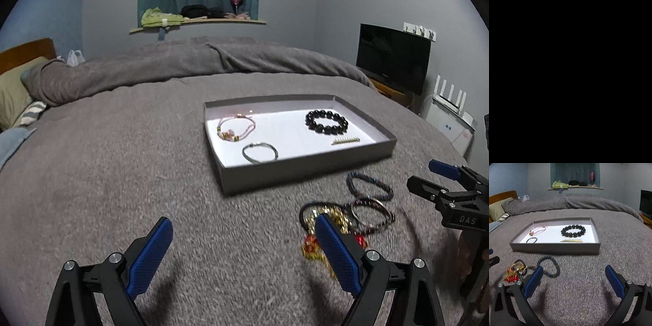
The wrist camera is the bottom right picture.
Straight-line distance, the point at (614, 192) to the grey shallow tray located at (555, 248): 248 cm.
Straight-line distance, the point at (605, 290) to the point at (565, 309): 8 cm.
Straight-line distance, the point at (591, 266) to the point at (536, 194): 264 cm.
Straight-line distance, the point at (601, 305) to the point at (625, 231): 30 cm.
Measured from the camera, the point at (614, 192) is 161 cm away.
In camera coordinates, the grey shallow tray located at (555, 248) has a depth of 19 cm.
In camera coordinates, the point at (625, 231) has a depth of 27 cm.
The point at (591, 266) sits 15 cm from the camera.
